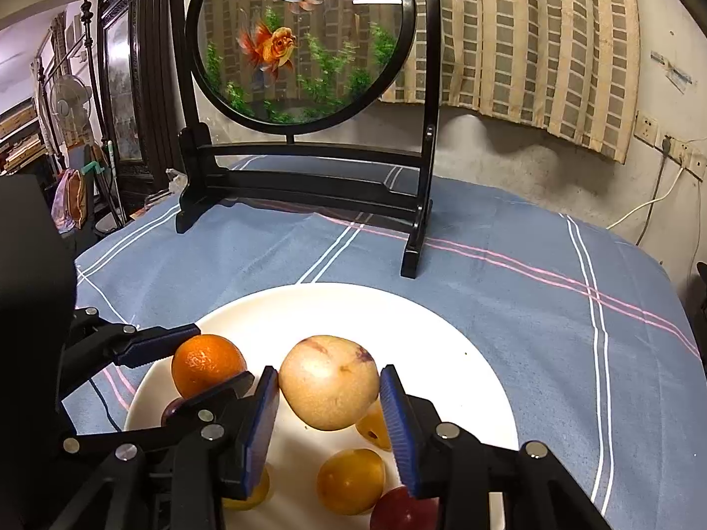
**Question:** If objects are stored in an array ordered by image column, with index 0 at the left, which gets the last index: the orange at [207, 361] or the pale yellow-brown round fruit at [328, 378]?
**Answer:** The pale yellow-brown round fruit.

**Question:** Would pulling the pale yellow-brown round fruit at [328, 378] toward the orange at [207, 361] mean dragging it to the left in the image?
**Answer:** Yes.

